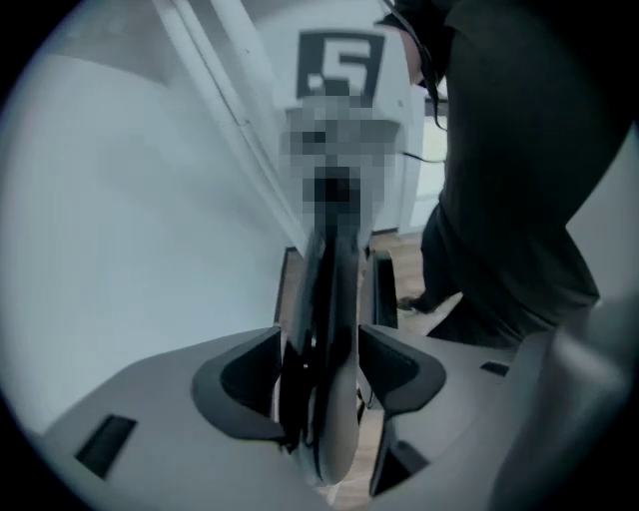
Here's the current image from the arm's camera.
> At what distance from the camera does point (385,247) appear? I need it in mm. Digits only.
1277
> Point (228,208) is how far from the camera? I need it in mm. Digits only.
831
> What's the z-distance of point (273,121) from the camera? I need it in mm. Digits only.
457
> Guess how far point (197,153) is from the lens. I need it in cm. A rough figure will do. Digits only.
60
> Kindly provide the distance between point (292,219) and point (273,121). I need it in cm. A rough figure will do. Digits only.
49
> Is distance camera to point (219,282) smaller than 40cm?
no
